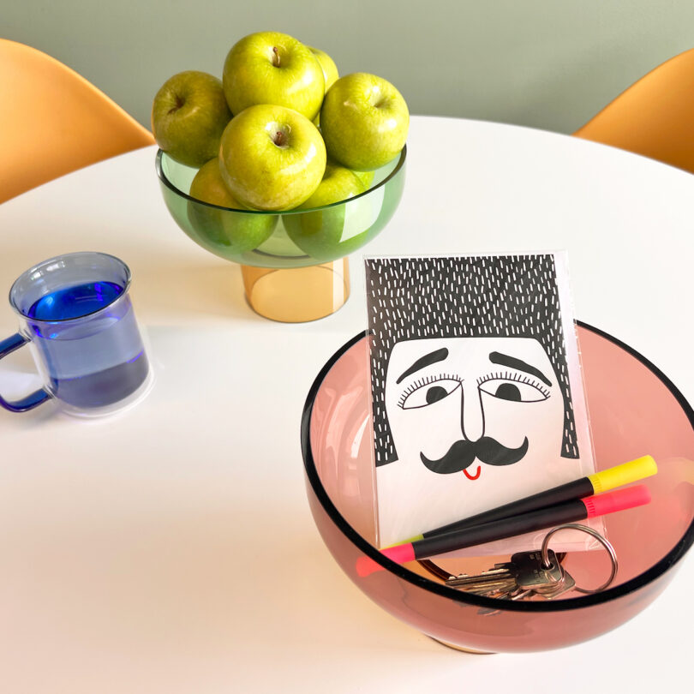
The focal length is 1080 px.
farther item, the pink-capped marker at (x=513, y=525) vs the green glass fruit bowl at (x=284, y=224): The green glass fruit bowl.
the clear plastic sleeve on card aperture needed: 114 millimetres.
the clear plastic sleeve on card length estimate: 162 millimetres.
